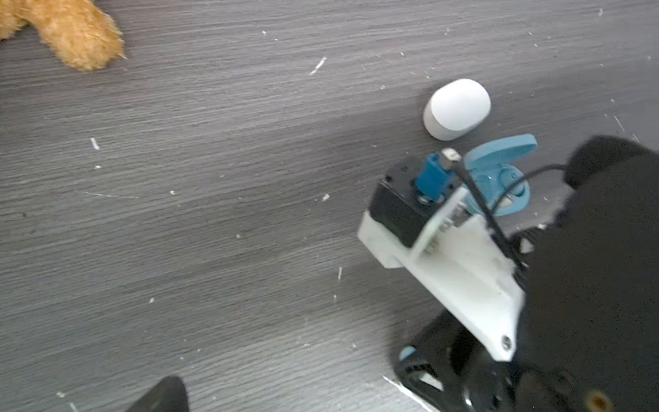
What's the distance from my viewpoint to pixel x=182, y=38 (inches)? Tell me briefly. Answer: 11.9 in or so.
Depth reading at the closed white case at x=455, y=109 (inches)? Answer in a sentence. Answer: Its depth is about 11.2 in.
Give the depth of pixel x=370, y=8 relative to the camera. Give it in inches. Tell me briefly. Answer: About 13.3 in.
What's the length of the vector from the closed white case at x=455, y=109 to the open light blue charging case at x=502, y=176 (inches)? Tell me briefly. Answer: Best guess: 2.6 in.
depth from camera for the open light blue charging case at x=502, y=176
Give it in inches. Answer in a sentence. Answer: It's about 11.1 in away.
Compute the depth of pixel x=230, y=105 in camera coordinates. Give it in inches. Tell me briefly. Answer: Roughly 11.4 in from the viewpoint.
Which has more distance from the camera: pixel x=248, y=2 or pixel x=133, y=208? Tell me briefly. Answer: pixel x=248, y=2
